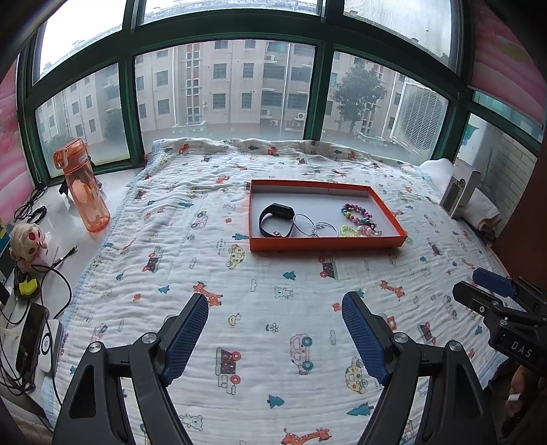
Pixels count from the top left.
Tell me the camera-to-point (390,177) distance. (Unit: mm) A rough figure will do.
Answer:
606
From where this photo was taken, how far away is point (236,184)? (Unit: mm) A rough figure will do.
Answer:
483
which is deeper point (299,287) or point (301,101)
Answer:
point (301,101)
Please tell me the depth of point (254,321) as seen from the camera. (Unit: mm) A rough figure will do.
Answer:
254
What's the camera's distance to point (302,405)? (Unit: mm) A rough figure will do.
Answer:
175
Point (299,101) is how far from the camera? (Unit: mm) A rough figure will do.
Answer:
559
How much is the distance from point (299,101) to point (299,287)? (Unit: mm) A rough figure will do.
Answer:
568
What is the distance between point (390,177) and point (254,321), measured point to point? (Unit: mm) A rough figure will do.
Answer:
625
